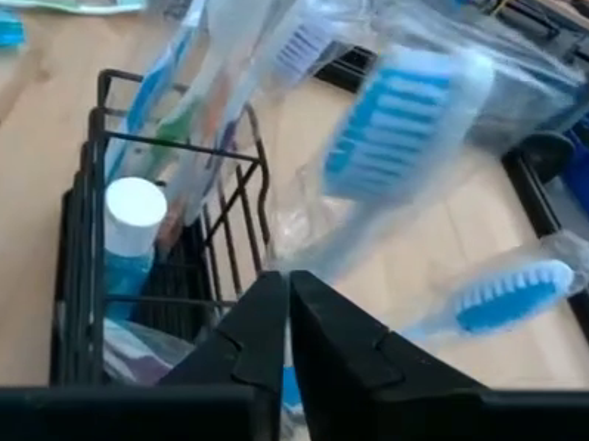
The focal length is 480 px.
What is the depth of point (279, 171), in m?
0.378
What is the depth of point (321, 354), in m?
0.077
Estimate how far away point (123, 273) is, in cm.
19.2
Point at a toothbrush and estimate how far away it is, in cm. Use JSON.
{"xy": [504, 298], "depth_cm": 12.2}
